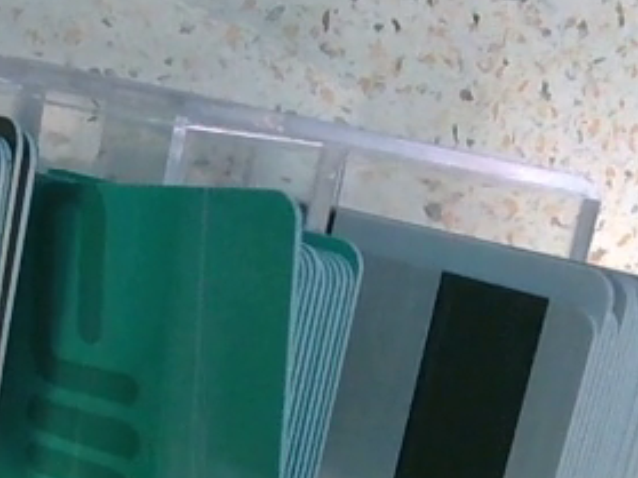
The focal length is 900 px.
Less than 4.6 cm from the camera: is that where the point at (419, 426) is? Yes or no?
No

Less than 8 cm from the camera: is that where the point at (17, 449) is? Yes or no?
No

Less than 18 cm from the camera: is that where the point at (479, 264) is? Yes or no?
Yes

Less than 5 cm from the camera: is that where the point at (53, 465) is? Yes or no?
No

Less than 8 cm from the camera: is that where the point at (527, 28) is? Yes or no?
No

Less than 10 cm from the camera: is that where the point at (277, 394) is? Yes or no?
Yes

